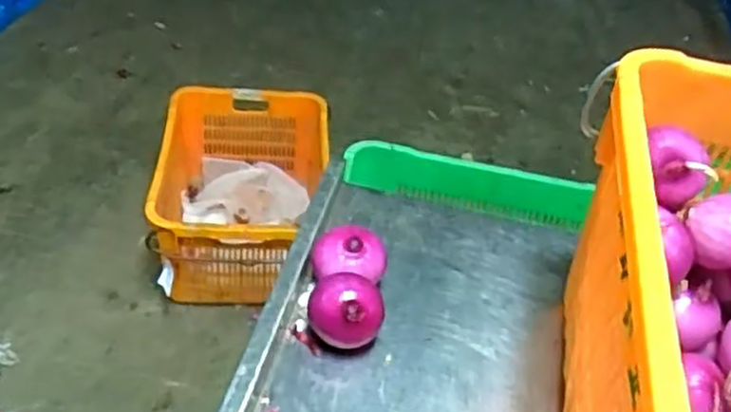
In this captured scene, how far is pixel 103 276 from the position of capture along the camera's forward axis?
1530mm

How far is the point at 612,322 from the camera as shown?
0.53 metres

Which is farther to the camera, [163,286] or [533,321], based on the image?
[163,286]

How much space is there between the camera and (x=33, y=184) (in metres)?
1.78

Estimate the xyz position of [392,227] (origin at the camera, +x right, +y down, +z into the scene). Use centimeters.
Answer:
(3.3, 2.6, 87.3)

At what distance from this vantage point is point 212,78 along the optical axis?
1976 mm

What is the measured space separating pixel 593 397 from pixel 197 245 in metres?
1.02

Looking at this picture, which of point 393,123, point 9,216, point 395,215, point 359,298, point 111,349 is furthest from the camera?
point 393,123

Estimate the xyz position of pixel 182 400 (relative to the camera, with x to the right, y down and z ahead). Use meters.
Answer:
(-0.346, 0.368, 1.374)

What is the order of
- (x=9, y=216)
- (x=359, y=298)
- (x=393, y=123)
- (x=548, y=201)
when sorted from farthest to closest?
(x=393, y=123) > (x=9, y=216) > (x=548, y=201) > (x=359, y=298)

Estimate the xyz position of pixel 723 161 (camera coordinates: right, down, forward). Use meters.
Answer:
(0.370, -0.046, 0.749)

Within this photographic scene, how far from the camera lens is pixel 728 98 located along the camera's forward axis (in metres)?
0.70

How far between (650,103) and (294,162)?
1.14 meters

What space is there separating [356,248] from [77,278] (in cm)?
99.7

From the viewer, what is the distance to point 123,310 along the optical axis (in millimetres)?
1504

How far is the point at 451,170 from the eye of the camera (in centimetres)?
125.5

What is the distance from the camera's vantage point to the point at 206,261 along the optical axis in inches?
57.50

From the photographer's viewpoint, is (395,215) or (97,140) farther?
(97,140)

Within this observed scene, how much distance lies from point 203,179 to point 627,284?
1.34 m

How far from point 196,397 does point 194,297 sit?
222 millimetres

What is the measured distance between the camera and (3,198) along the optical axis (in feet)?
5.43

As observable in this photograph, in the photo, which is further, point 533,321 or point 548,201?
point 548,201

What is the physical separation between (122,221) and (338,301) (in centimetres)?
116.1
